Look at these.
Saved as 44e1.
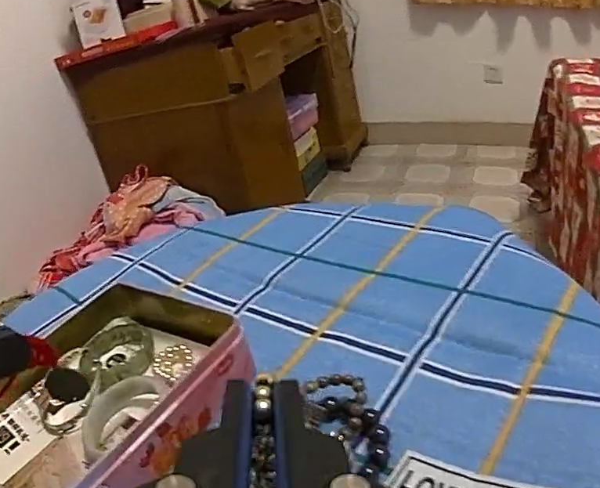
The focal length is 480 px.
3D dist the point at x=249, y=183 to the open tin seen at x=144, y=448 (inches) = 46.4
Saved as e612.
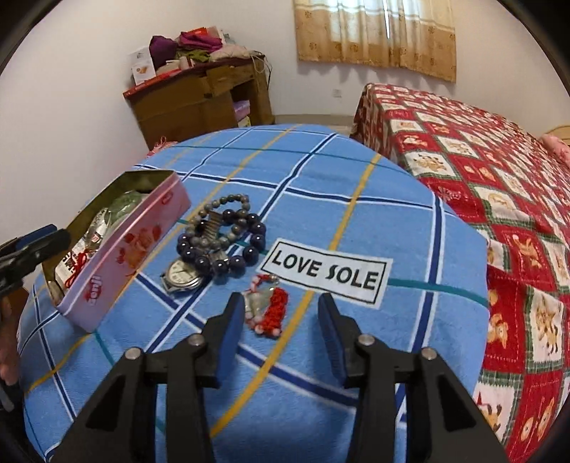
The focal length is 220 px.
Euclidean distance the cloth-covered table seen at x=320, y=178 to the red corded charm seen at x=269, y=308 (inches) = 5.9
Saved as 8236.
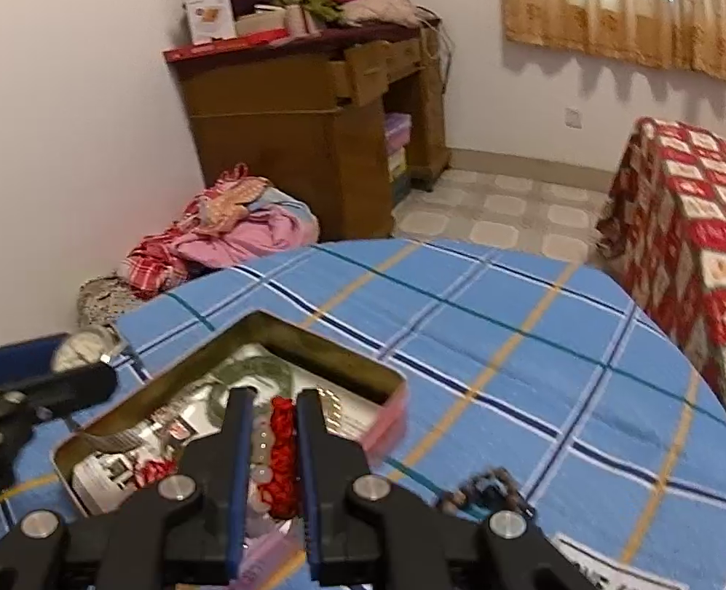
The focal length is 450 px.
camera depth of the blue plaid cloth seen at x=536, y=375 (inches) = 12.5
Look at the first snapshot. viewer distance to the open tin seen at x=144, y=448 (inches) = 9.7
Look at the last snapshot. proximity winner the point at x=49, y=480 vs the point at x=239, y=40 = point at x=49, y=480
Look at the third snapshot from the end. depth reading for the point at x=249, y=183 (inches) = 54.6
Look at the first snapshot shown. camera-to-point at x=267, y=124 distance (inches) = 56.0
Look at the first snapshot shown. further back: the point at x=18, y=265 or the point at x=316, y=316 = point at x=18, y=265
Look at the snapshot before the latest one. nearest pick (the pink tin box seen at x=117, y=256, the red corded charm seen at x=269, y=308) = red corded charm
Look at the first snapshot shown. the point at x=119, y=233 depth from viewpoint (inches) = 49.4
